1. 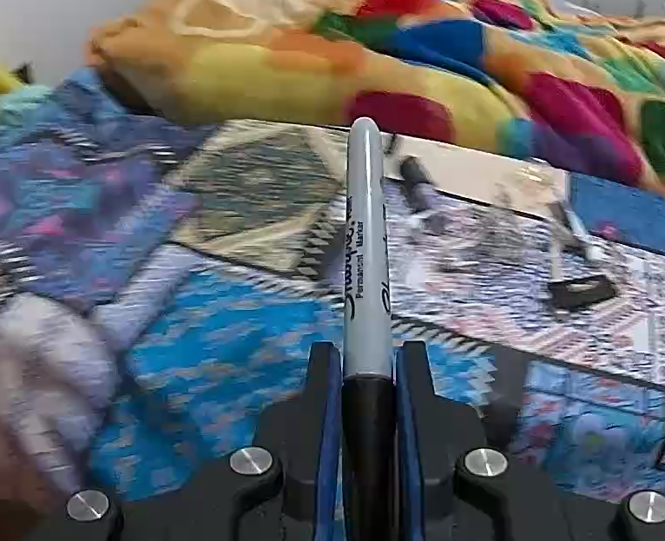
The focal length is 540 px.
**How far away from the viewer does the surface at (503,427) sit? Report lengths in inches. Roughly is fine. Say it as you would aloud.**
thirteen inches

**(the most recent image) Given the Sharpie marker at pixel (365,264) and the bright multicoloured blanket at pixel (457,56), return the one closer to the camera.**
the Sharpie marker

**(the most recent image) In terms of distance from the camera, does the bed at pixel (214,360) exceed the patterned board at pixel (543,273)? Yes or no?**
no

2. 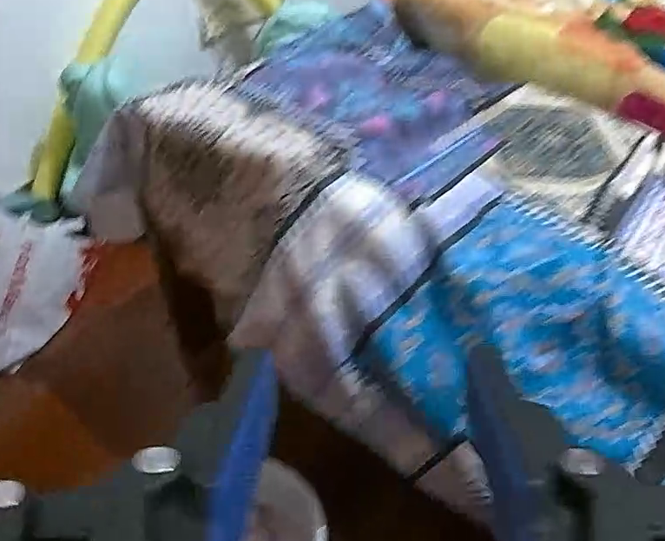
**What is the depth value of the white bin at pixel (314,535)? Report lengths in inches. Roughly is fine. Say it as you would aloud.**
twenty-one inches

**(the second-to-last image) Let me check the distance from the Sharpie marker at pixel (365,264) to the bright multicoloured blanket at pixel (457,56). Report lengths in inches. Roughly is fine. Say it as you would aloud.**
twenty-five inches

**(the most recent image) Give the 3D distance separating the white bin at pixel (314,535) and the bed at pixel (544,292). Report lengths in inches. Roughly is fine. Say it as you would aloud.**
fourteen inches

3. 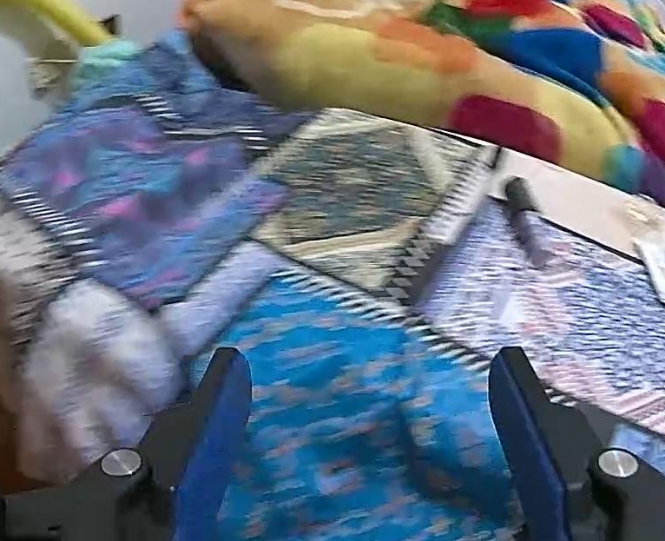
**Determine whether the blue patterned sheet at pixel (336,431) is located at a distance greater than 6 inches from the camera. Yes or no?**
yes

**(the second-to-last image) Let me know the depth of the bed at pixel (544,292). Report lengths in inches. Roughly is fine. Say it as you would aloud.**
sixteen inches

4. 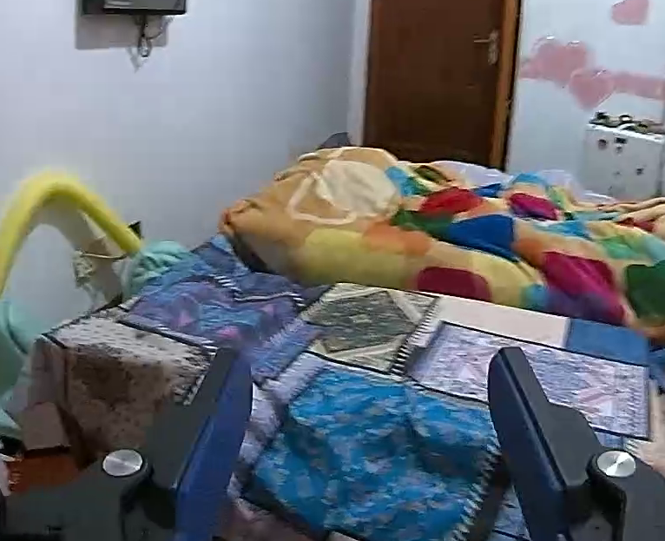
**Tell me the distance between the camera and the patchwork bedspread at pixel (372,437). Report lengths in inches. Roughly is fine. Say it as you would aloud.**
twenty-four inches

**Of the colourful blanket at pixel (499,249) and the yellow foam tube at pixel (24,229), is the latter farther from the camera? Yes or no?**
yes

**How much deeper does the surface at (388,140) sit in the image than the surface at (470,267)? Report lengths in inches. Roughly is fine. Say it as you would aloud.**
ninety-four inches

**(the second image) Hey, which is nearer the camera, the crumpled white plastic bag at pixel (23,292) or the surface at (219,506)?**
the surface at (219,506)

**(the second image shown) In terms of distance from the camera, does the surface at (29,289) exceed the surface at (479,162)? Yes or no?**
yes

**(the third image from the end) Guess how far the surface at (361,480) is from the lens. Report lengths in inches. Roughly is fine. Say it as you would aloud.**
thirty inches

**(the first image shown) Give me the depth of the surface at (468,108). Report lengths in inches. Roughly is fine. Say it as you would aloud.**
twenty-four inches

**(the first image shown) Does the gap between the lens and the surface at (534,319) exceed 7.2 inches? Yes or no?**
yes

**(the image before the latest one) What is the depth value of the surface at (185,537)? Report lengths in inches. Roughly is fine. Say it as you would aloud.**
three inches

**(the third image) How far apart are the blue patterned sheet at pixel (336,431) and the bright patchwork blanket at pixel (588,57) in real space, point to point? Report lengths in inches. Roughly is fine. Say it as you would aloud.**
twenty-two inches

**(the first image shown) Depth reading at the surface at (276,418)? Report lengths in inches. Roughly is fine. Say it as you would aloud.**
four inches

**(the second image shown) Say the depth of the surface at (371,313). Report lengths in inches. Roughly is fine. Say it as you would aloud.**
seventeen inches

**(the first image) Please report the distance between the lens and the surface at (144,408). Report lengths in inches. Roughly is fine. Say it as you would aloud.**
fourteen inches

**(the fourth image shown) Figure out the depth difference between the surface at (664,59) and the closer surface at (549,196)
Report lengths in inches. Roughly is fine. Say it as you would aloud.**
twenty-six inches

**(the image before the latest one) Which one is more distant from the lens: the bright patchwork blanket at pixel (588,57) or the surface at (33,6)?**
the surface at (33,6)

